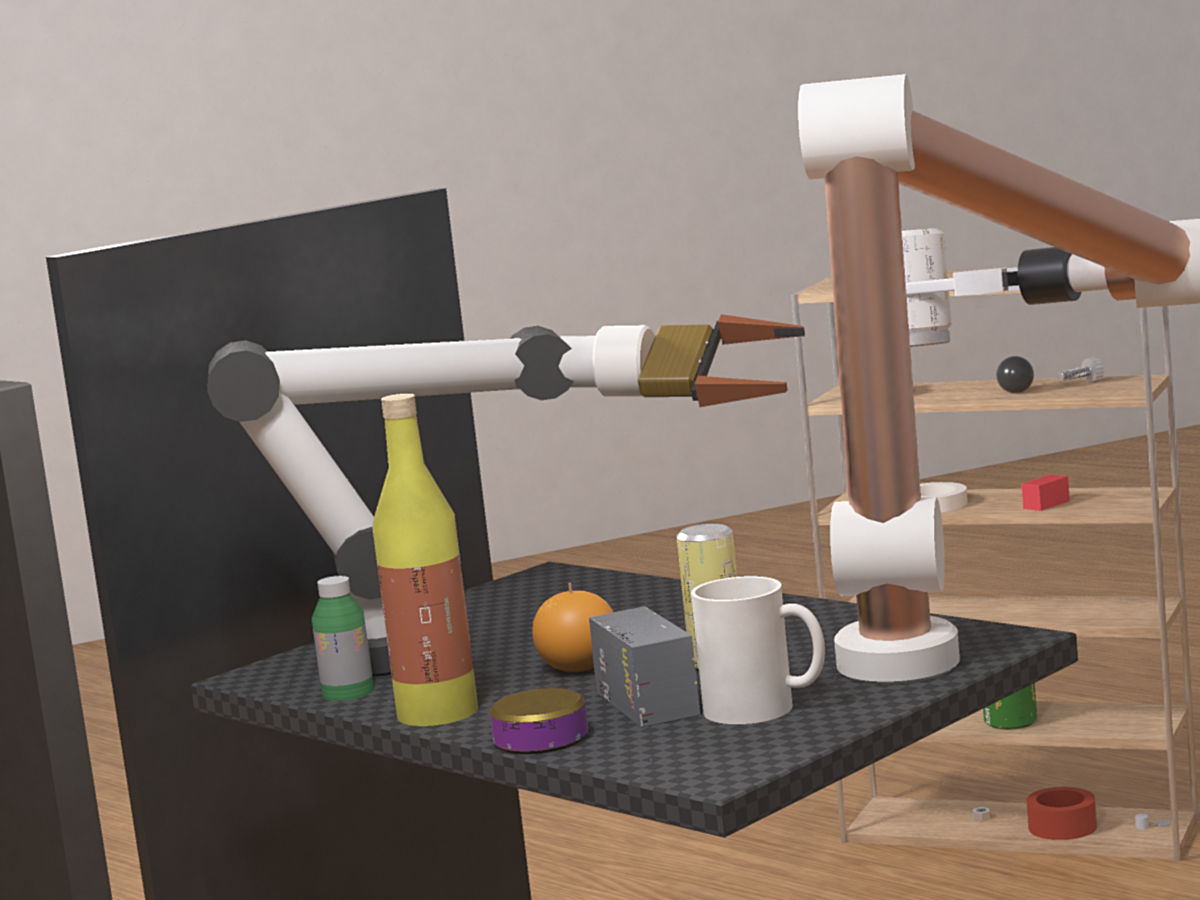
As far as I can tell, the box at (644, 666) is two hundred centimetres from the camera.
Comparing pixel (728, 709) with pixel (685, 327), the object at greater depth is pixel (685, 327).
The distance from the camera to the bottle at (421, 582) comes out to two hundred five centimetres.
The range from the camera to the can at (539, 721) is one hundred ninety-six centimetres.
